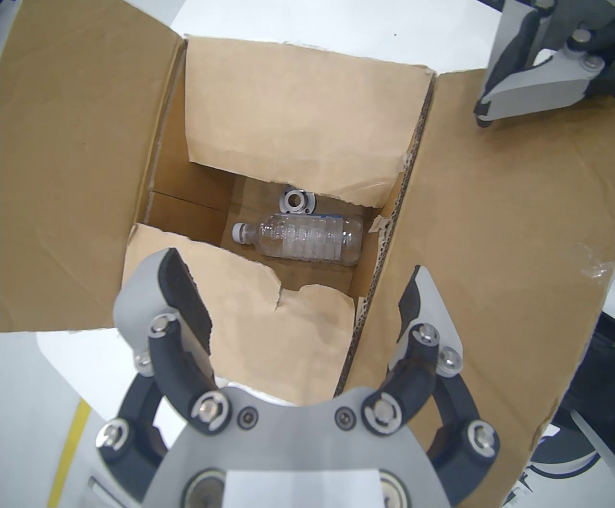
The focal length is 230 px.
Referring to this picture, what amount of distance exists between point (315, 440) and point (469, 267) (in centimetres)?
13.8

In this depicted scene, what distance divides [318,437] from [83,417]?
193.4 cm

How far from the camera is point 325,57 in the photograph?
7.27 inches

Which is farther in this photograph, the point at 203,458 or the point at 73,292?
the point at 73,292

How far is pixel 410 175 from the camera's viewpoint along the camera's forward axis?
0.177 metres

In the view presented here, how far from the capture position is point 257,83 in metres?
0.207

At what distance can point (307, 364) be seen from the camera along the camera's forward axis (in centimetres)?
18.6

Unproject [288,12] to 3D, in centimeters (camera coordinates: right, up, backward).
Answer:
(-1.7, 39.4, -34.5)

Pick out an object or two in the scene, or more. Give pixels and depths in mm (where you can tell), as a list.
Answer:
- grey metal flange (296, 201): 353 mm
- clear plastic bottle (300, 238)
- cardboard (471, 167): 144 mm

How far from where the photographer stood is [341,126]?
196 millimetres

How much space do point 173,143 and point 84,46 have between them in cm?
10.2

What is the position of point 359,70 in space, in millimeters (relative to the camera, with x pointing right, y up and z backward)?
(50, 151, -181)

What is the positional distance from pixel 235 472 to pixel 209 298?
6.82 inches

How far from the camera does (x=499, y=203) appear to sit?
5.15 inches

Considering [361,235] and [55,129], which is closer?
[55,129]

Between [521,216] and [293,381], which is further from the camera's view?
[293,381]

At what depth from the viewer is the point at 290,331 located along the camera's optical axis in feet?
0.624

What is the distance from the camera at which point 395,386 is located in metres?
0.065
